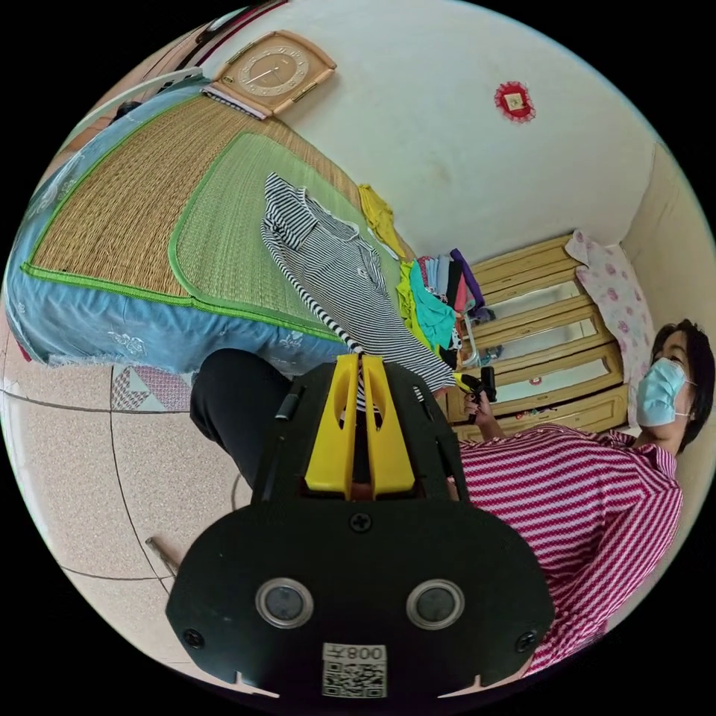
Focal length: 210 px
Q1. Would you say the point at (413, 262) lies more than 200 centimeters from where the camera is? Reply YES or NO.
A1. NO.

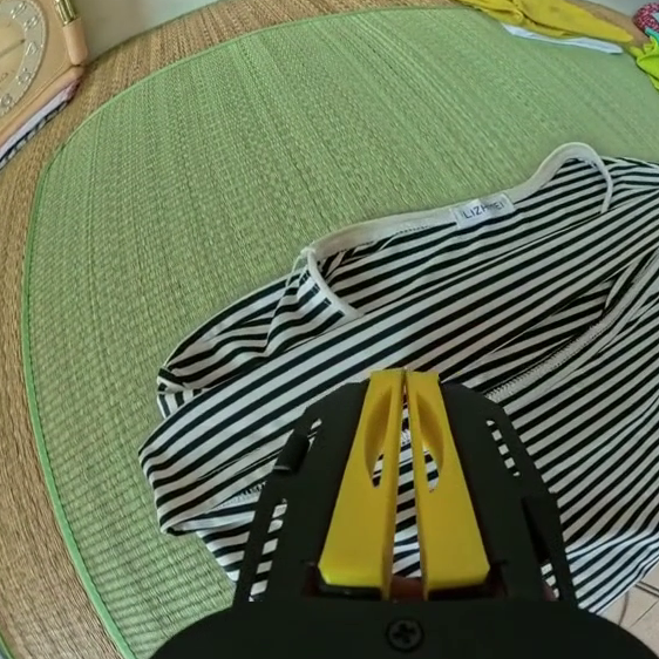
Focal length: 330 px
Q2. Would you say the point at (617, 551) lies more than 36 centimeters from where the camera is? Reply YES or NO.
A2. NO.

